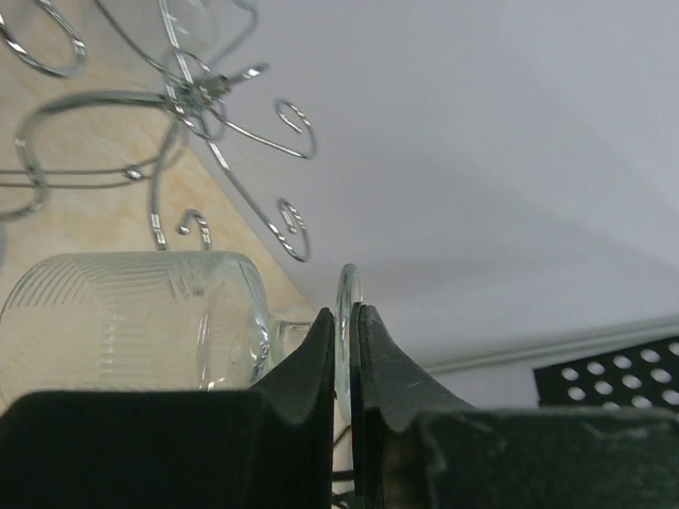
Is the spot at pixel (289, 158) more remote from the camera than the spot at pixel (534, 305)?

No.

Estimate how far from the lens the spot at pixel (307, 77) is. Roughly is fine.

27 inches.

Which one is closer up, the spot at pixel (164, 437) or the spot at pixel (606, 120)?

The spot at pixel (164, 437).

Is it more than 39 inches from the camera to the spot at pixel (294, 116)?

No.

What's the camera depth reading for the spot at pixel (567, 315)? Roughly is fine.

40 inches.

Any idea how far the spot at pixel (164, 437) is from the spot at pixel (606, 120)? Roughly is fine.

32 inches.

